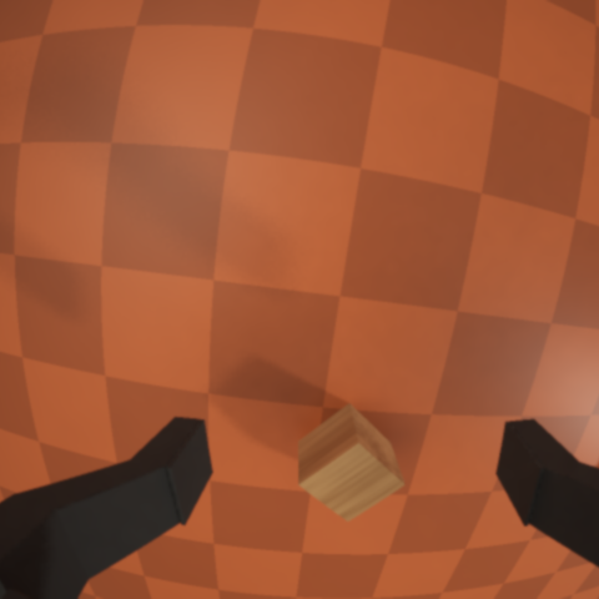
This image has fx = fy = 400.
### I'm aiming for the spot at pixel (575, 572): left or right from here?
right

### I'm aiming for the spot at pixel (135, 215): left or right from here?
left

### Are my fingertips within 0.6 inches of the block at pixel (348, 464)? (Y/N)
N.

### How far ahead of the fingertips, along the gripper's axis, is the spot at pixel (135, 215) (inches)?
1.2

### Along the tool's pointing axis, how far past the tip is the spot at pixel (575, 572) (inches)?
3.0

